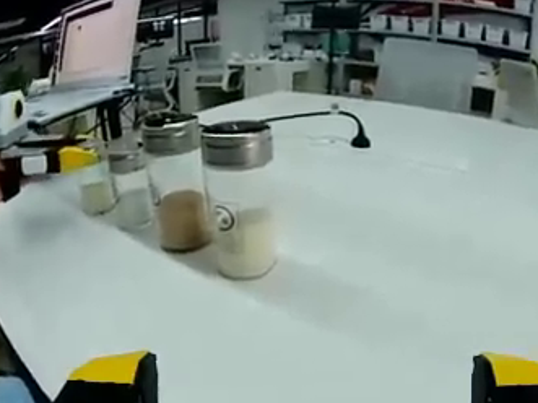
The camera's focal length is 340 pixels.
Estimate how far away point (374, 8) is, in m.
4.72
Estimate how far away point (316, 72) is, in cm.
423.7
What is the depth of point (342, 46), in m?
4.25
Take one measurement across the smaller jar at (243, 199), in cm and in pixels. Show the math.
Actual size ≈ 4.8 cm
Opposite edges: (210, 201), (272, 199)
Apparent size = √((272 - 210)² + (201 - 199)²) = 62 px
